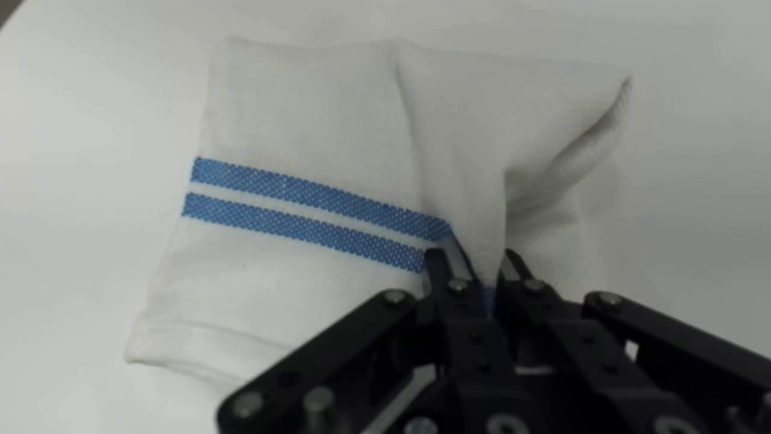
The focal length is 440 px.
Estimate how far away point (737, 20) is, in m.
0.161
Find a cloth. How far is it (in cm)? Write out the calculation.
Position in the image: (370, 157)
Opposite edges: (186, 197), (586, 246)
Span in the image = sqrt((586 - 186)^2 + (246 - 197)^2) = 403 px
True span ≈ 17.3 cm
Depth = focal length * true span / span in the image = 440 * 17.3 / 403 = 18.9 cm
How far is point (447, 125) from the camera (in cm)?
16.7
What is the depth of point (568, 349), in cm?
9.6
